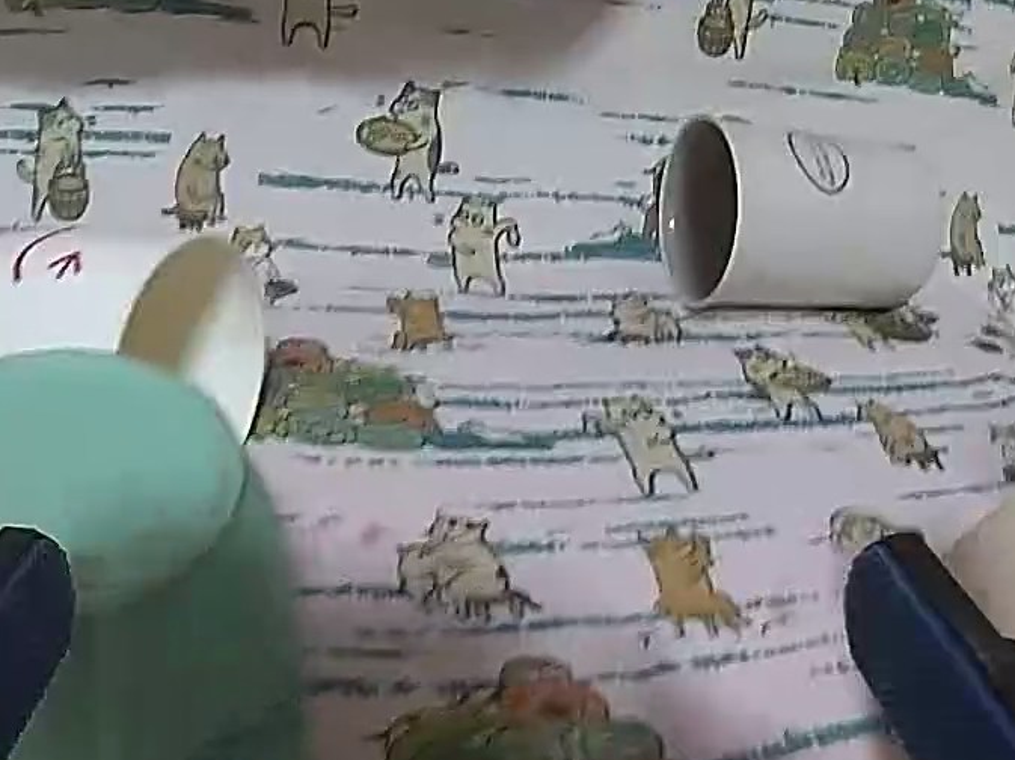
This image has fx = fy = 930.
Question: Rotate the picture 90 degrees anticlockwise: which edge, bottom or top, is the white cup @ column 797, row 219 now closer to?
Answer: top

Question: If the white cup is the target, which direction of camera turn would worsen the aim, right or left?
Answer: left

